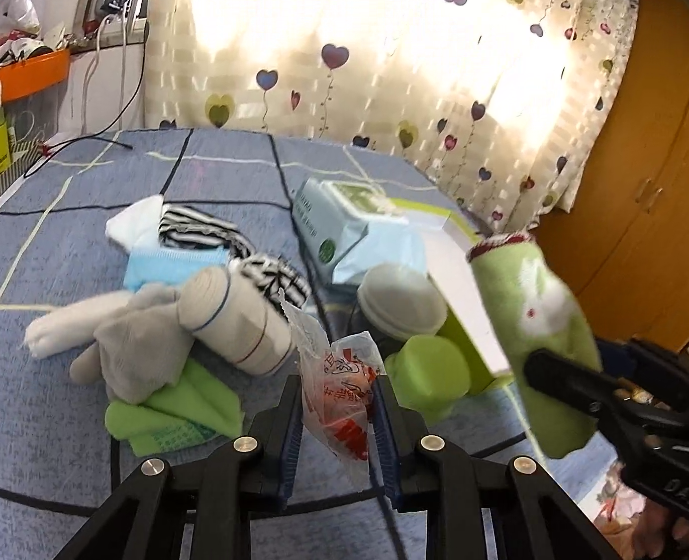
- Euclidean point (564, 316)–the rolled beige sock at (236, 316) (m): 0.168
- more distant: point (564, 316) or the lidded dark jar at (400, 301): lidded dark jar at (400, 301)
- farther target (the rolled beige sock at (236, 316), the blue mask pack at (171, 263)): blue mask pack
